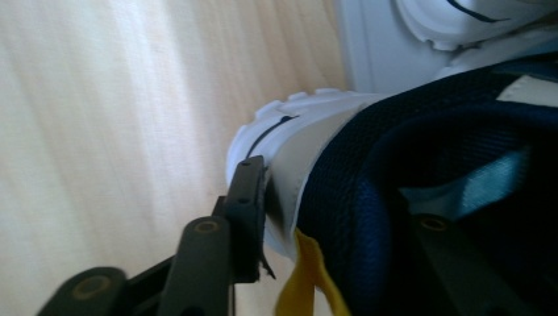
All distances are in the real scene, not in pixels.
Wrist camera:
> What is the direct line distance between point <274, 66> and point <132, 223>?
12.1 centimetres
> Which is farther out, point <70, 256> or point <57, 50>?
point <70, 256>
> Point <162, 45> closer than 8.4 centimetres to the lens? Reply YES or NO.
NO
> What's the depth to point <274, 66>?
15.5 centimetres
